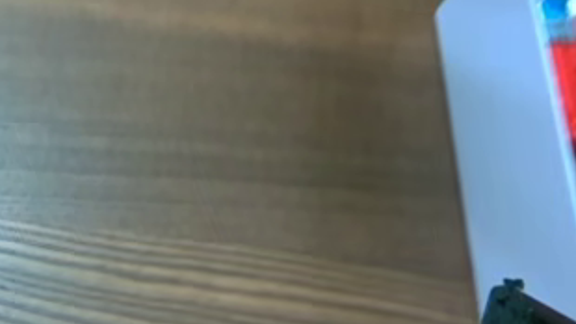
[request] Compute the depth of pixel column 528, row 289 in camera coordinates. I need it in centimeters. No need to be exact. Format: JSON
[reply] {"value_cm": 29}
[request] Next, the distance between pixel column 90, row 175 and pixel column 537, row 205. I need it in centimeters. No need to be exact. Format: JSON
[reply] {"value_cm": 21}
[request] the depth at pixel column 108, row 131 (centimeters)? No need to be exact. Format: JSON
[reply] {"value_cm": 32}
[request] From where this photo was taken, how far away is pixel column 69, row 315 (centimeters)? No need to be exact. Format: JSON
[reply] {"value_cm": 29}
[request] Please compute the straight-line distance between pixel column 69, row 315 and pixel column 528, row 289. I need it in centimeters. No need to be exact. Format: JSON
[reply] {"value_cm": 21}
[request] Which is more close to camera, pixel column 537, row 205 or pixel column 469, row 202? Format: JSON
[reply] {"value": "pixel column 537, row 205"}
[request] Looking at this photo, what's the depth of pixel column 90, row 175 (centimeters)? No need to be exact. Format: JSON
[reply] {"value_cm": 31}
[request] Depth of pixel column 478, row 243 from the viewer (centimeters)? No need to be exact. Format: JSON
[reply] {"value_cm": 33}
